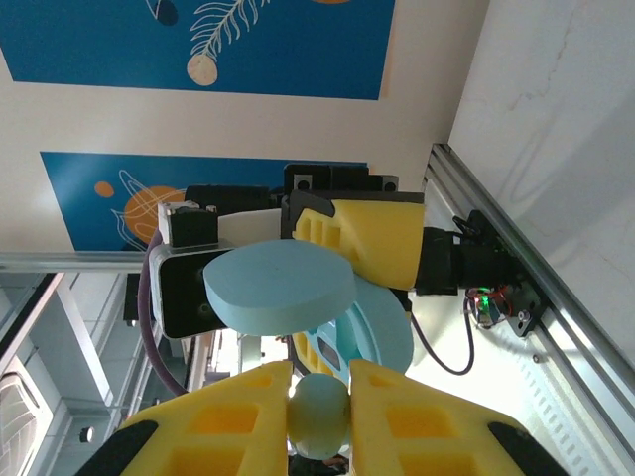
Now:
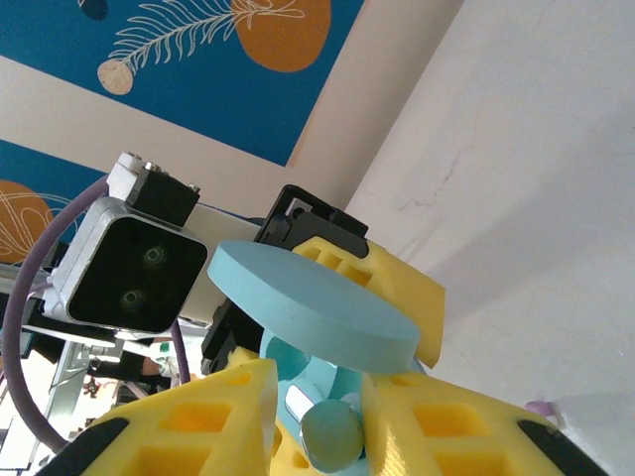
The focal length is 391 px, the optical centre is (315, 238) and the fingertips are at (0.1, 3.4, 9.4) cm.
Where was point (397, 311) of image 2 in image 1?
[347, 264]
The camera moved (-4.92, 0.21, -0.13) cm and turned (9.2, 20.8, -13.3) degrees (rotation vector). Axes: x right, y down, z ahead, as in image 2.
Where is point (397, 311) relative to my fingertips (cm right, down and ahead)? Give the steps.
Match in image 1: (347, 264)
Lens distortion: small
With the camera's turn undone = (347, 264) rotated by (-9.2, -20.8, 13.3) degrees = (187, 321)
Disparity in x = 187 - 397 = -210 px
Pixels from centre = 187 - 315 = -128 px
Depth = (focal length * move right - pixels from centre * move ahead) / disparity = (391 * (-4.92) - (-128) * (-0.13)) / (-210) = (-1923.72 - 16.64) / (-210) = -1940.36 / (-210) = 9.2 cm
Right of the camera = (x - centre x) * depth / focal length = (397 - 315) * 9.2 / 391 = 1.9 cm
Down from the camera = (y - centre y) * depth / focal length = (311 - 238) * 9.2 / 391 = 1.7 cm
From the fingertips = (right, down, depth) - fingertips = (1.9, 1.7, 9.2) - (0.1, 3.4, 9.4) = (1.8, -1.7, -0.2) cm
Between the fingers? maybe
